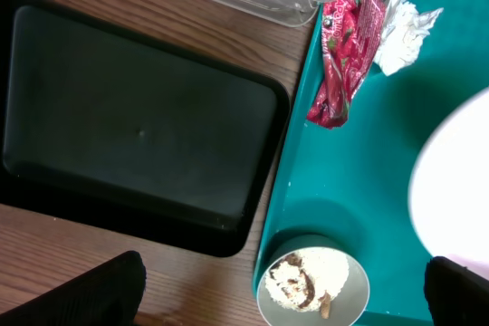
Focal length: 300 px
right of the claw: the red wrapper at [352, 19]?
yes

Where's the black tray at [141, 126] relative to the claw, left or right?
left

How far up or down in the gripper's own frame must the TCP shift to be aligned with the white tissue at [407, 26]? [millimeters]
67 up

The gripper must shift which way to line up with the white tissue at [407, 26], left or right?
right

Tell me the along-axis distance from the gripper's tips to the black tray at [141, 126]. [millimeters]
211

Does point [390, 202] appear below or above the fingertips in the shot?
above

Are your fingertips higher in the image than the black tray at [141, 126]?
no

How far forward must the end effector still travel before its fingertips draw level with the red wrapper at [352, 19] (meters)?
0.213

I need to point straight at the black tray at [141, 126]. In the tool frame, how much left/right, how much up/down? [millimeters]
146 left and 24 down

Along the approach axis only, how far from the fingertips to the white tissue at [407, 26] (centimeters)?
20.8

